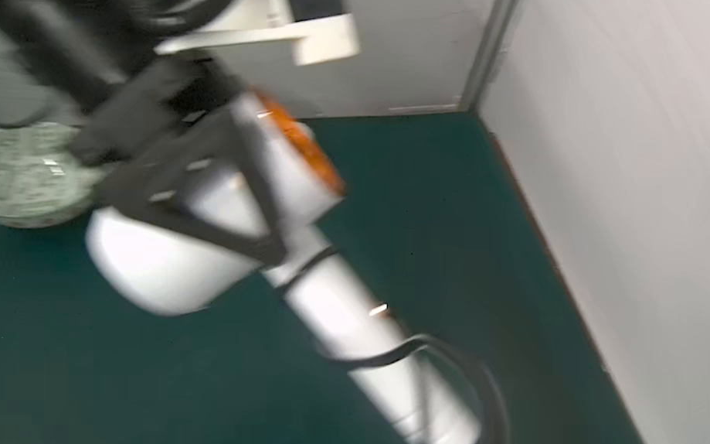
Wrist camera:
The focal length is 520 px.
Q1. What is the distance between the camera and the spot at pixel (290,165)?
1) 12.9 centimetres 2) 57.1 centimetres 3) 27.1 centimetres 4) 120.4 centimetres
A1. 3) 27.1 centimetres

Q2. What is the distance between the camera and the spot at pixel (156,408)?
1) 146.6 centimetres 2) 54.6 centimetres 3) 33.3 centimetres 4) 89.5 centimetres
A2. 2) 54.6 centimetres

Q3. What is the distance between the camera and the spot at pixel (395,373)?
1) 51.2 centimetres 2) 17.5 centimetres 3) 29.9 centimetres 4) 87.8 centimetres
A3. 3) 29.9 centimetres

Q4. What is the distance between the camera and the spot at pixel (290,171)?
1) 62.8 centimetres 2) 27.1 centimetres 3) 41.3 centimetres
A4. 2) 27.1 centimetres

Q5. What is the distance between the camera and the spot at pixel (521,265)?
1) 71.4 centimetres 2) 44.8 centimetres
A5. 1) 71.4 centimetres

